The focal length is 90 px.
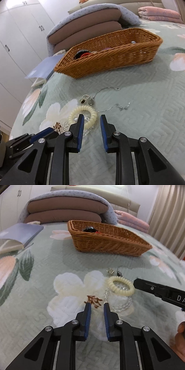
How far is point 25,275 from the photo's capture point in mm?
145

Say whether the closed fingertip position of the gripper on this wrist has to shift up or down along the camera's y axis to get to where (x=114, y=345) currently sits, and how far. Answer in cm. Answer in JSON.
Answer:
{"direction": "down", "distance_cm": 5.0}

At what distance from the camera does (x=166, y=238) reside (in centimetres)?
122.8

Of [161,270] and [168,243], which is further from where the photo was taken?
[168,243]

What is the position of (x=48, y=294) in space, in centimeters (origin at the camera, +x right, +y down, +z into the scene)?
(-7.1, 2.6, 12.9)

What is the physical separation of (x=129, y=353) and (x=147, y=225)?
5.604 feet

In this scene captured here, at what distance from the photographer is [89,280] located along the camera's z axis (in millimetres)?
167

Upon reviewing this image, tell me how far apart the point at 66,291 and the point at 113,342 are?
107mm

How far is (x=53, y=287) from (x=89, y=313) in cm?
8.1

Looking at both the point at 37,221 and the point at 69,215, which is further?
the point at 69,215

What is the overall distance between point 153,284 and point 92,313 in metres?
0.107

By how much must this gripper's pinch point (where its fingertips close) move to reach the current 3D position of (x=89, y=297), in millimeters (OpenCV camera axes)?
(-13, -10, 11)

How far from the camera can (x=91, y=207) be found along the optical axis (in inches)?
20.39

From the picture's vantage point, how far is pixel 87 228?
236 millimetres

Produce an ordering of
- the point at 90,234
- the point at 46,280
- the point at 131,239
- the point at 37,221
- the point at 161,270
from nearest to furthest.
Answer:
1. the point at 46,280
2. the point at 90,234
3. the point at 161,270
4. the point at 131,239
5. the point at 37,221

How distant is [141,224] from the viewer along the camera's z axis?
3.595ft

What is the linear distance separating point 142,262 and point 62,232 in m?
0.353

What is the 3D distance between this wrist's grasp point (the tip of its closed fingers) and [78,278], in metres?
0.064

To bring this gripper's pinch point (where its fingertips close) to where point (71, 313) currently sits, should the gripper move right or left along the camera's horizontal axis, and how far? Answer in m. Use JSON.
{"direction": "left", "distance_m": 0.038}

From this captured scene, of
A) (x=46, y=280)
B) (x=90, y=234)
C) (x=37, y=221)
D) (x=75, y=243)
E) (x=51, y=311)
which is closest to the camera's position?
(x=51, y=311)

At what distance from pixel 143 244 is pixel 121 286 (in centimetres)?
16.9

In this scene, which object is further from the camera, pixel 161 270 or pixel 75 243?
pixel 161 270

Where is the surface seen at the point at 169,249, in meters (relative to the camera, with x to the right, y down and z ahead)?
(1.566, -0.630, 1.229)

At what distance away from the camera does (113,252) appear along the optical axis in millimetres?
254

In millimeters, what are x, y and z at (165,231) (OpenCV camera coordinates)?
(1540, -1034, 1209)

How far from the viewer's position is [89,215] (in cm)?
55.3

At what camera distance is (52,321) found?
0.100 metres
